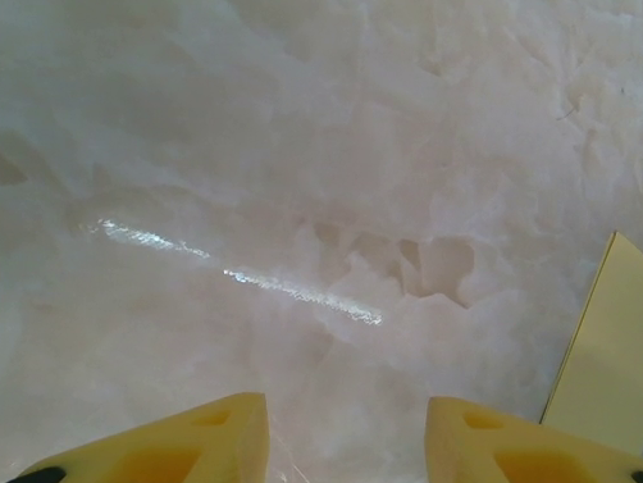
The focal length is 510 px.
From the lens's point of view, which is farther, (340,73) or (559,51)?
(559,51)

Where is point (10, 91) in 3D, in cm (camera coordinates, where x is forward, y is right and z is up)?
(12.9, -7.8, 3.8)

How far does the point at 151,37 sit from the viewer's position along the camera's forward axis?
0.143m

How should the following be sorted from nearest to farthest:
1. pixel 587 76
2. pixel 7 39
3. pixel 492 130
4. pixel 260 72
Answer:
pixel 7 39, pixel 260 72, pixel 492 130, pixel 587 76

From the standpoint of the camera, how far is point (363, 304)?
0.607 feet

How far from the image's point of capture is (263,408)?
3.55 inches

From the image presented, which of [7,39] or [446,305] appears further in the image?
[446,305]

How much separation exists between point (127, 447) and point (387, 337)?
13.1 cm

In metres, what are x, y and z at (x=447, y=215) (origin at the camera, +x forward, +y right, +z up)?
(0.200, 0.051, 0.010)

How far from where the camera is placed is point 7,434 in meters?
0.137

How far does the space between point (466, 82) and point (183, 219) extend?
12.3 centimetres

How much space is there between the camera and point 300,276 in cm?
17.2

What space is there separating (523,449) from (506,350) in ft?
0.540

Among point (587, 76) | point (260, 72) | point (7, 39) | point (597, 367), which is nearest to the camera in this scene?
point (7, 39)

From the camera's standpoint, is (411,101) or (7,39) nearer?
(7,39)

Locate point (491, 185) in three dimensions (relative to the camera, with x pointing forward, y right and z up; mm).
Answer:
(209, 72, 24)

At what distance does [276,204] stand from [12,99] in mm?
77

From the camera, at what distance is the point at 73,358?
0.142m

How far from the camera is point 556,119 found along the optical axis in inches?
8.87

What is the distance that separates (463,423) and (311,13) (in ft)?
0.451

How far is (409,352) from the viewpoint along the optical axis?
0.198 meters

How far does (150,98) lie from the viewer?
14.4 centimetres

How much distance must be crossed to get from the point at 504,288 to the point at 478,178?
0.168ft
